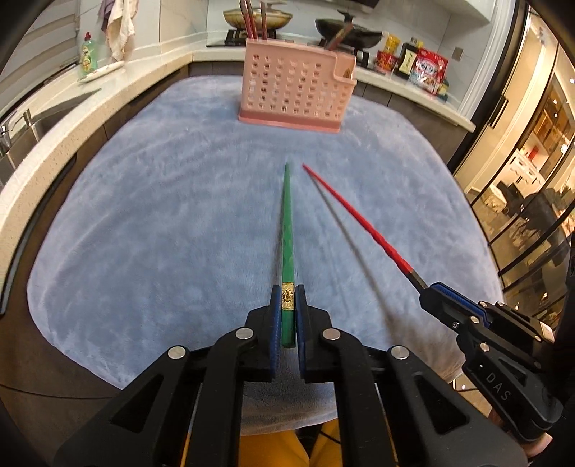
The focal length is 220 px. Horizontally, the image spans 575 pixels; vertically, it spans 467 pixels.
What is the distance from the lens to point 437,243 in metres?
0.259

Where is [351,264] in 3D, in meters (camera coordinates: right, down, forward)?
(0.063, 0.032, 0.215)

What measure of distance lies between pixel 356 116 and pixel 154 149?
0.422 meters

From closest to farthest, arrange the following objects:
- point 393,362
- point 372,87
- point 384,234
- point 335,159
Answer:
point 393,362
point 384,234
point 335,159
point 372,87

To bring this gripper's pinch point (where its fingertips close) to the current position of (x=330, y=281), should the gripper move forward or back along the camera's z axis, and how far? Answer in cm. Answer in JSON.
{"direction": "forward", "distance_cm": 7.0}

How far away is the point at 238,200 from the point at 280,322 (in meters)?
0.162

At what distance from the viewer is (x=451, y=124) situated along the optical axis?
76.0 centimetres

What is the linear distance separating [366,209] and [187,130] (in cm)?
29.2

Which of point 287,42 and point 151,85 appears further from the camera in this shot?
point 151,85

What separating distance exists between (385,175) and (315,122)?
151 millimetres

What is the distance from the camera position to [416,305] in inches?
7.84

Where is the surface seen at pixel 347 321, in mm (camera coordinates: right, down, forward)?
(52, 78, 180)

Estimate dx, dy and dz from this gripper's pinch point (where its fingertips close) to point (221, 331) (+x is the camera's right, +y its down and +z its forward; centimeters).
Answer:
(-5.2, 4.3, 2.6)

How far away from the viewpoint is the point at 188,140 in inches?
11.19

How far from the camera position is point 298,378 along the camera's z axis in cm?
14.5

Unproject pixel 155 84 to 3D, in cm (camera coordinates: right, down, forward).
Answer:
(-36.0, -40.0, 41.5)

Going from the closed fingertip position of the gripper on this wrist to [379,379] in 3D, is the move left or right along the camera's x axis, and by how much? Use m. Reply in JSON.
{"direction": "right", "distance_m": 0.034}

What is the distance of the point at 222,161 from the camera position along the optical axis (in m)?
0.267

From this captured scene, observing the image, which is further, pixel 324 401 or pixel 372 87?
pixel 372 87

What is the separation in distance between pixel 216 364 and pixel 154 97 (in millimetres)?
650

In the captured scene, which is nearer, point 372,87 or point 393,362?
point 393,362

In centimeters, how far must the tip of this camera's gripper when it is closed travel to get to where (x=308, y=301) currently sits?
6.2

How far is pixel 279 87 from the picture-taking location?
0.291 meters

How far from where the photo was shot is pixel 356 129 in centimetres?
39.7

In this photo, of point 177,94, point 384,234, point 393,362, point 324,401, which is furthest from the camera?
point 177,94

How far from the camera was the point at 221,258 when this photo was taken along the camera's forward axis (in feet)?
0.633

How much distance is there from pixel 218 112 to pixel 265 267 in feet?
1.016
